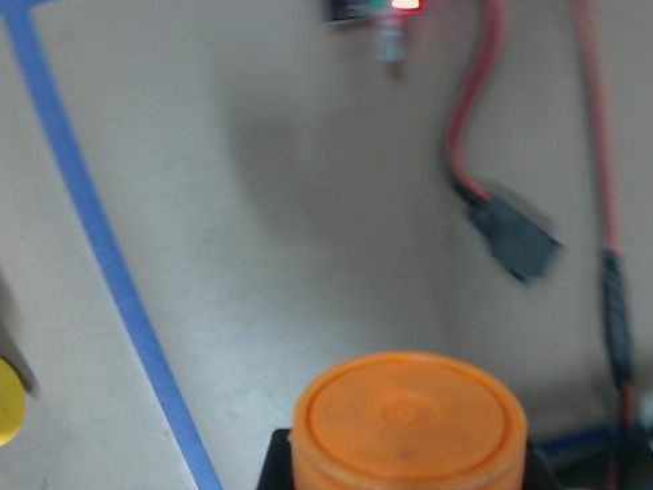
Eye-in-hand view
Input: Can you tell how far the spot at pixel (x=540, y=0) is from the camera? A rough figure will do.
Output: 9in
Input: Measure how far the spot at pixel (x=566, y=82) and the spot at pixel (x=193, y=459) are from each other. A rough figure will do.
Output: 9in
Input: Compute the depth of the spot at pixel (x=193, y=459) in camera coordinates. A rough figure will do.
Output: 11in
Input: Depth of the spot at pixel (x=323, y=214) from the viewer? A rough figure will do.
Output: 10in
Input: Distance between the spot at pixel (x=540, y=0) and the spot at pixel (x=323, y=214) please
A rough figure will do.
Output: 4in
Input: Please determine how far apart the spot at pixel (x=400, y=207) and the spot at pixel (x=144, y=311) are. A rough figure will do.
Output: 4in
